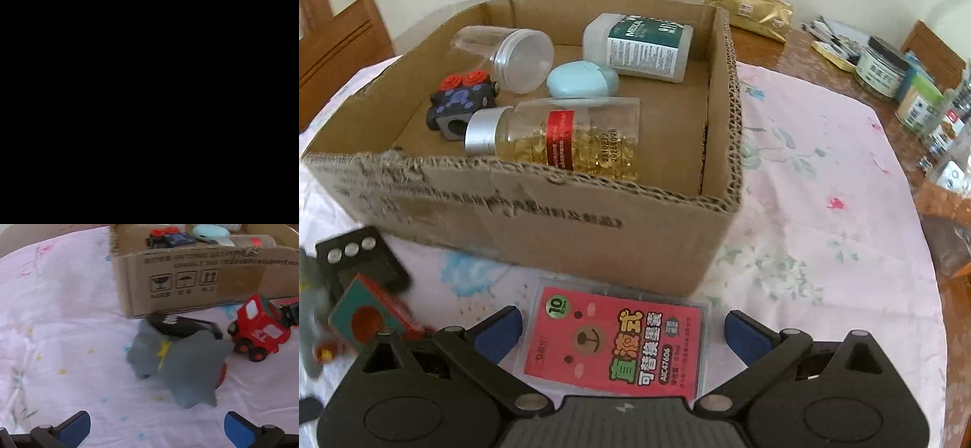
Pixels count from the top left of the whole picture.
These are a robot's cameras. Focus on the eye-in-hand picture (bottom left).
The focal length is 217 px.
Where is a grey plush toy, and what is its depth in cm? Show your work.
Position in the image: (177, 365)
Endpoints: (130, 349), (220, 376)
Apparent span = sqrt((220 - 130)^2 + (376 - 349)^2) = 94 px
Actual span ≈ 6.6 cm
Distance = focal length * actual span / apparent span = 217 * 6.6 / 94 = 15.2 cm
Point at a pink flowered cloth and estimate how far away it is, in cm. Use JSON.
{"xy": [29, 312], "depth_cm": 22.4}
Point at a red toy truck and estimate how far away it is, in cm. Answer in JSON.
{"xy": [258, 329], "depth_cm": 15.8}
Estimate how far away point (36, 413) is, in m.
0.16
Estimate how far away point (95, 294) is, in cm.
23.9
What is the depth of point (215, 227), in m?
0.28
